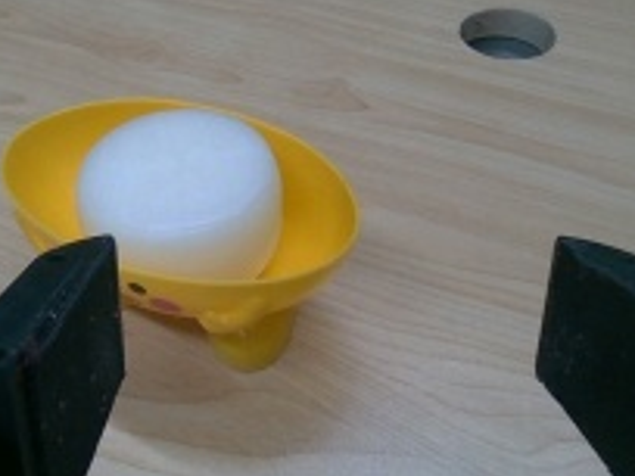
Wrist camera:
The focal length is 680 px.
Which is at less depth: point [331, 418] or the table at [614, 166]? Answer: Point [331, 418].
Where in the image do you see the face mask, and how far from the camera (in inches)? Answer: Not in frame.
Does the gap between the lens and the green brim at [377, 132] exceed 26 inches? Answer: Not in the image.
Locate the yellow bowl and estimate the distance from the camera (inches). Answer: [315, 219], 8.8 inches
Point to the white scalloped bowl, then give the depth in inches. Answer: No white scalloped bowl in view.
